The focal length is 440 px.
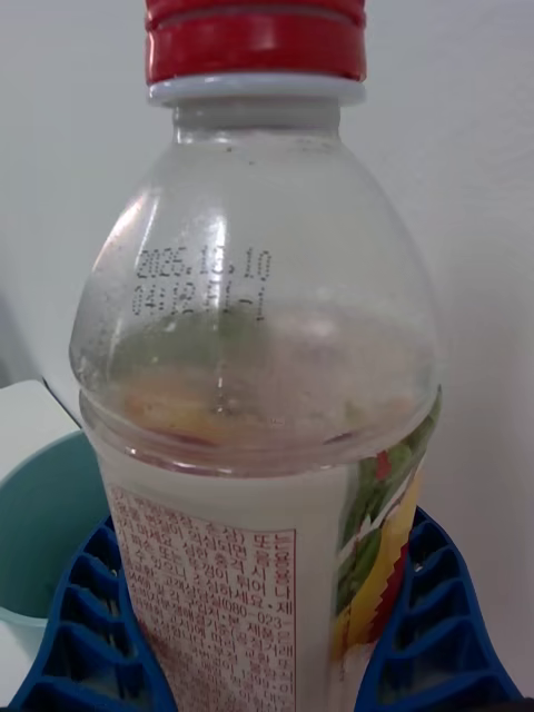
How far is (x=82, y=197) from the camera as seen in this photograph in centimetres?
35.6

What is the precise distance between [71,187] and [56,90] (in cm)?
7.1

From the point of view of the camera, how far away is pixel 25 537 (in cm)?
30.8

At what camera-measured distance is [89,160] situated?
1.055 ft

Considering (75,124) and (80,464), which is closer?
(75,124)

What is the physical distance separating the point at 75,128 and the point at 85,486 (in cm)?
27.7

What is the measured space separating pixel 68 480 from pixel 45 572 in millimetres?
67

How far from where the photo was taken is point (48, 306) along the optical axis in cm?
57.8

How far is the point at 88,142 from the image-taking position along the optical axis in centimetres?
31.2

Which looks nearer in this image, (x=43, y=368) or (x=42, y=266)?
(x=42, y=266)

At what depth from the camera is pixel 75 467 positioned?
34.7cm

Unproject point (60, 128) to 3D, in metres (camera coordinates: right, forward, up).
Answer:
(-0.158, 0.338, 0.181)

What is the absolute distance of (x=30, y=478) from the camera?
12.57 inches

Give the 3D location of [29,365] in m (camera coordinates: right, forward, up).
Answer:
(-0.445, 0.830, -0.012)

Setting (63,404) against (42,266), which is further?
(63,404)

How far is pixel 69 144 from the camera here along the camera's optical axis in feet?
1.099

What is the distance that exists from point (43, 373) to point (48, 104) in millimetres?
542

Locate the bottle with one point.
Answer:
(263, 446)
